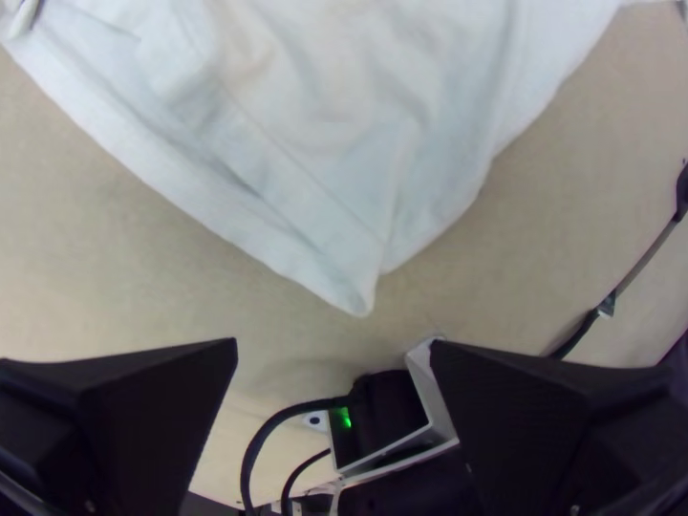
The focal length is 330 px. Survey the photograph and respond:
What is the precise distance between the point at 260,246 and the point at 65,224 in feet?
0.364

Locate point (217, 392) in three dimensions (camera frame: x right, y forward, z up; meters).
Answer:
(-0.039, 0.090, -0.041)

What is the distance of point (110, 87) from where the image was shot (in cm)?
10.4

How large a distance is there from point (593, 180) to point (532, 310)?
100mm

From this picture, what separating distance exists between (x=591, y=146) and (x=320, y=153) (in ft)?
0.547

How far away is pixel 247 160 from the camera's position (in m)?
0.134

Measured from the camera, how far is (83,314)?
154 millimetres

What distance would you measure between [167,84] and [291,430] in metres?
0.238

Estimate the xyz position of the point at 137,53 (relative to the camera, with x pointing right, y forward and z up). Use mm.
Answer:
(-88, 101, 89)

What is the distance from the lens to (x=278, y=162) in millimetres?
137

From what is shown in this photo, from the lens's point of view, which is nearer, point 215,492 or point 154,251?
point 154,251

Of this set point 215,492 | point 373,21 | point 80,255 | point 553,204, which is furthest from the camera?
point 215,492

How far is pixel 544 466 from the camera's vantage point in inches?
1.94

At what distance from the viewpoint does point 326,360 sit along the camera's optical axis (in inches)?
7.65

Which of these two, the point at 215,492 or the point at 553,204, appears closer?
the point at 553,204

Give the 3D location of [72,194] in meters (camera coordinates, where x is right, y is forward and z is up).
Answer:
(-0.136, 0.122, 0.033)

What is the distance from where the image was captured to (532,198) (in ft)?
0.538

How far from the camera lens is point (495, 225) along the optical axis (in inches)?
6.64

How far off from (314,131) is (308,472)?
29.8cm

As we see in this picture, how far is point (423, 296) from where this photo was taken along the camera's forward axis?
18.3cm

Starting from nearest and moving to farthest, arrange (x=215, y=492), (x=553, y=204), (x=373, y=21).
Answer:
(x=373, y=21) < (x=553, y=204) < (x=215, y=492)

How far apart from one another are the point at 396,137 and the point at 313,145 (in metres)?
0.037
